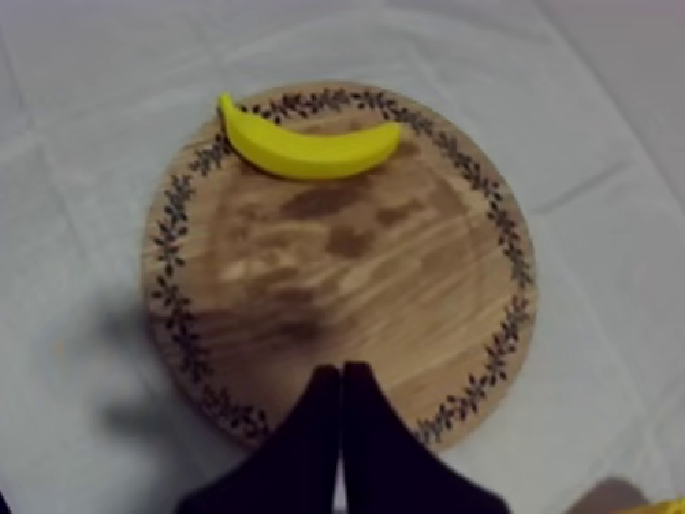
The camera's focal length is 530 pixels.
How far away does the spot at pixel (25, 335) sit from the point where this was shot? No need to be exact. Tell me briefly.
33 centimeters from the camera.
Which one is closer to the lens, the spot at pixel (220, 151) or the spot at pixel (579, 112), in this image? Tell me briefly.
The spot at pixel (220, 151) is closer.
the spot at pixel (291, 360) vs the spot at pixel (562, 323), which is further away
Tell me briefly.
the spot at pixel (562, 323)
Tell me if the spot at pixel (196, 75) is nearer to the camera than 100 centimeters.
Yes
The spot at pixel (548, 409) is how far from the camera? No need to be exact. Tell me briefly.
I'd estimate 41 centimeters.
Not the pixel distance, the real one: how far is the spot at pixel (548, 409) from the spot at pixel (220, 151)? No need to be exact. Tell me briefly.
I'd say 34 centimeters.
